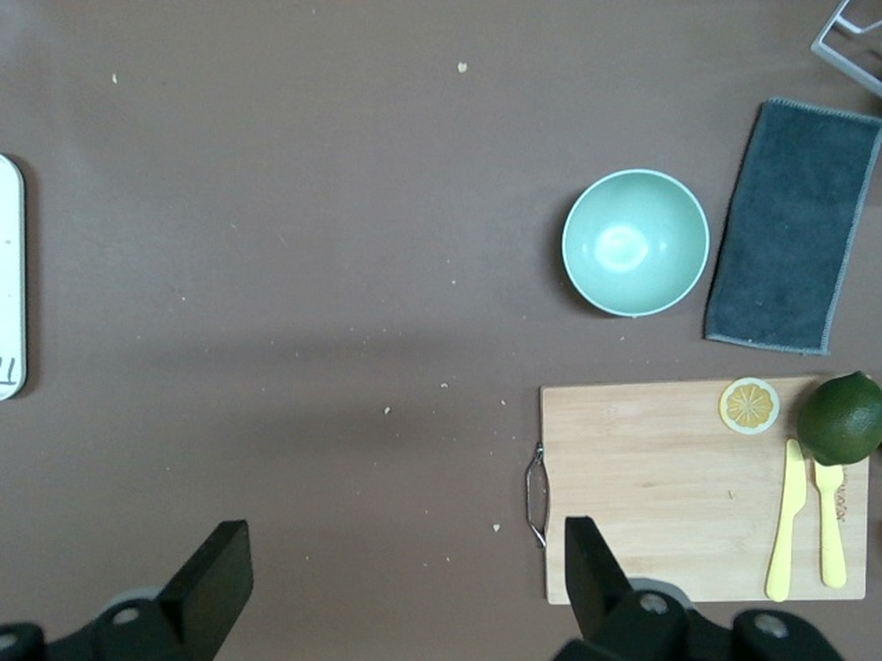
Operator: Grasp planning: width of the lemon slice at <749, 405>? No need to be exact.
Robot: about 6 cm
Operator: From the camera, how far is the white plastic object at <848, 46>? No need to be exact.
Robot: about 52 cm
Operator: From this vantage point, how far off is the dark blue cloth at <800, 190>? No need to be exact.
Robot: about 52 cm
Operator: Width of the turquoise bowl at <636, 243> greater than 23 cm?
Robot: no
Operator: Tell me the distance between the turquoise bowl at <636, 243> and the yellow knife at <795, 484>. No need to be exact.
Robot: about 30 cm
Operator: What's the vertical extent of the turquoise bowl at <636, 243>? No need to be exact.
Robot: about 5 cm
